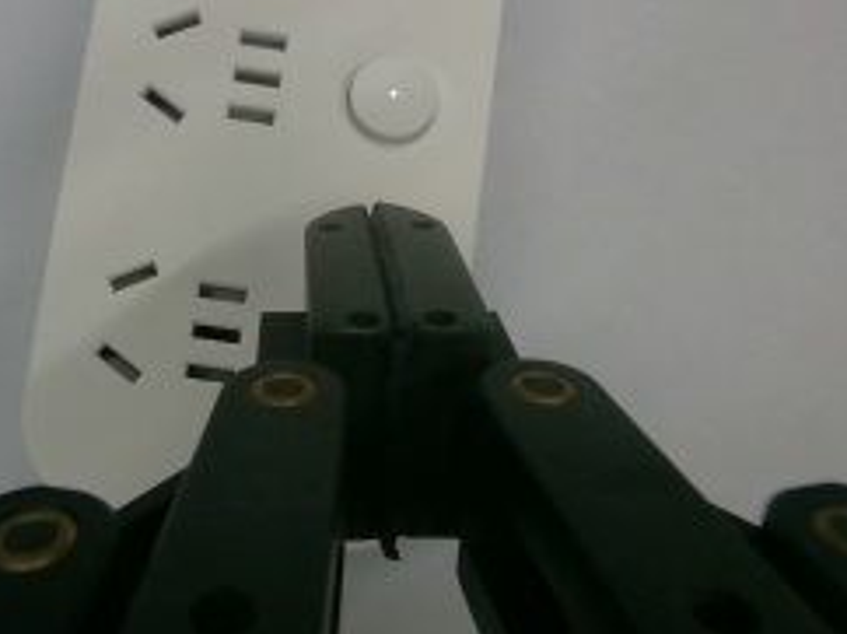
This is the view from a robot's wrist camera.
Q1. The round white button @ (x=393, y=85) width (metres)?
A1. 0.015

